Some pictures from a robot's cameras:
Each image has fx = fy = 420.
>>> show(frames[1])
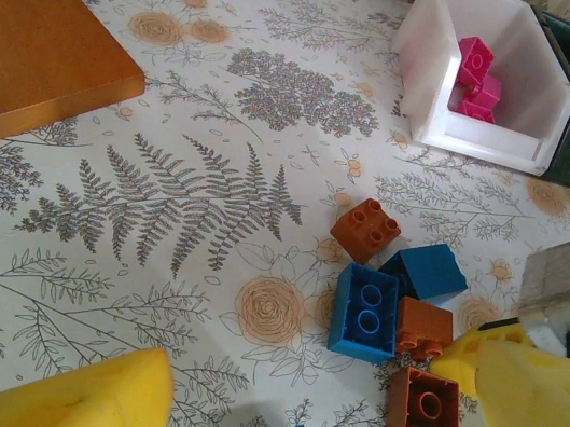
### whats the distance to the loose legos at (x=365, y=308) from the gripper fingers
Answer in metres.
0.147 meters.

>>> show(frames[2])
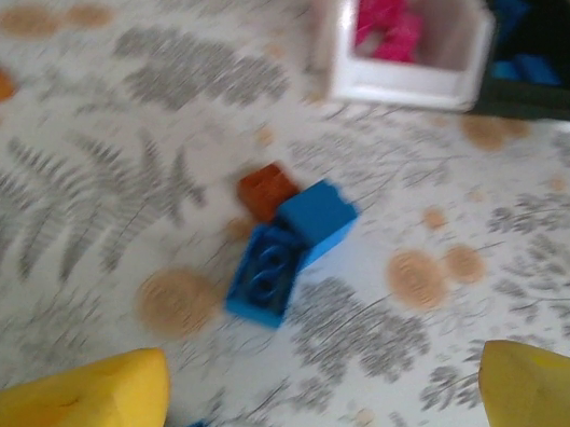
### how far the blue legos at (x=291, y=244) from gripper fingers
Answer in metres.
0.140 meters.

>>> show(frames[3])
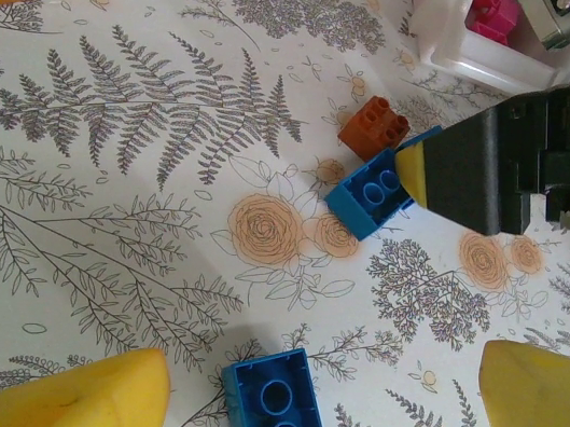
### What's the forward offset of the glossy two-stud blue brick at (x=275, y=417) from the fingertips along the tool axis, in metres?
0.044 meters.

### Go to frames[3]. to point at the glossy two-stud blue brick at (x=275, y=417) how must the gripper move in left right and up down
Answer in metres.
0.018 meters left and 0.073 meters down.

